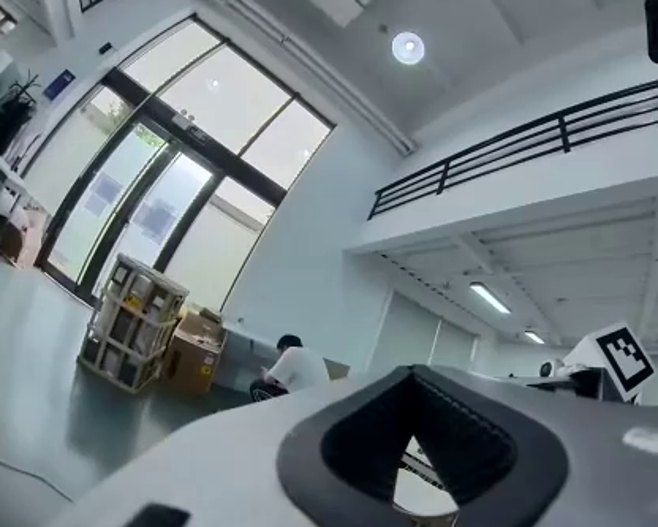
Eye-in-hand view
**Question:** If you measured from the camera, would the surface at (350, 79) or the surface at (211, 304) be closer?
**Answer:** the surface at (211, 304)

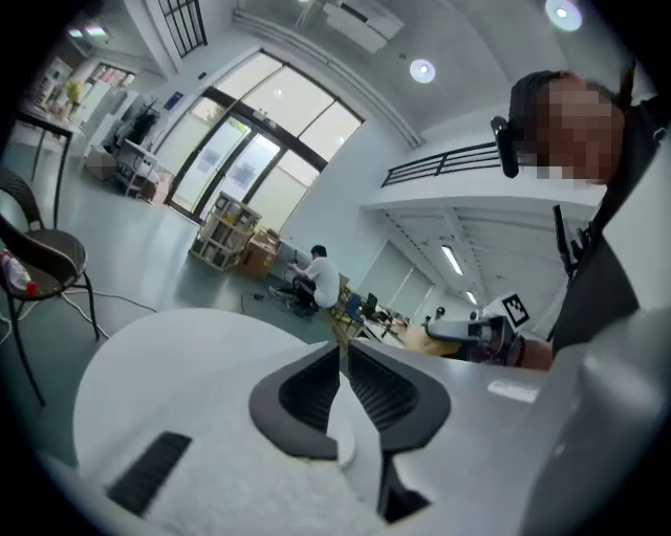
**Question:** If you measured from the camera, would the surface at (206, 224) or the surface at (439, 229) be closer?
**Answer:** the surface at (206, 224)

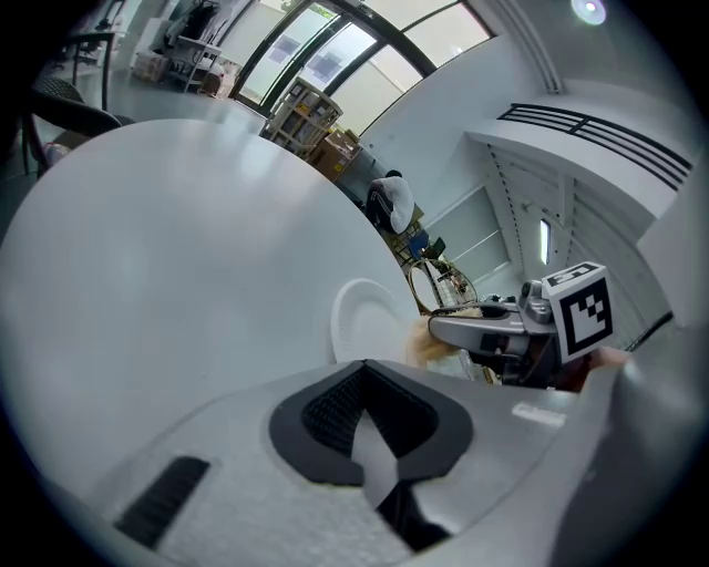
**Question:** If you measured from the camera, would the surface at (330, 186) or the surface at (305, 362) be closer?
**Answer:** the surface at (305, 362)

